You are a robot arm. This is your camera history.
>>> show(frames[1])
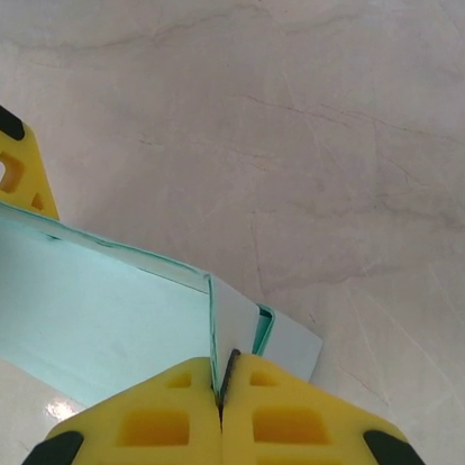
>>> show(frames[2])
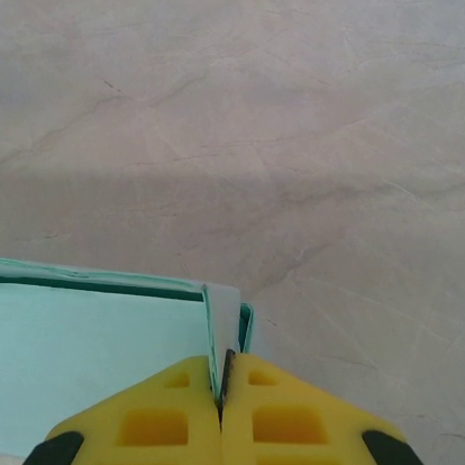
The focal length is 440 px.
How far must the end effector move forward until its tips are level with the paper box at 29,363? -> 0.7 cm in the pointing direction.
